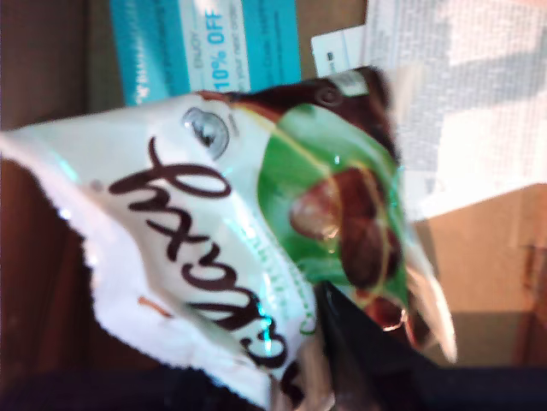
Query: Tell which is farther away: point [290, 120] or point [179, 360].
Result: point [290, 120]
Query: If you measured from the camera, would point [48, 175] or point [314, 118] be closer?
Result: point [48, 175]
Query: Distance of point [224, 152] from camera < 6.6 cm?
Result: no
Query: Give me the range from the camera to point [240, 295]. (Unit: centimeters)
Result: 8.6
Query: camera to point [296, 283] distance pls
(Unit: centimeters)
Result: 9.4
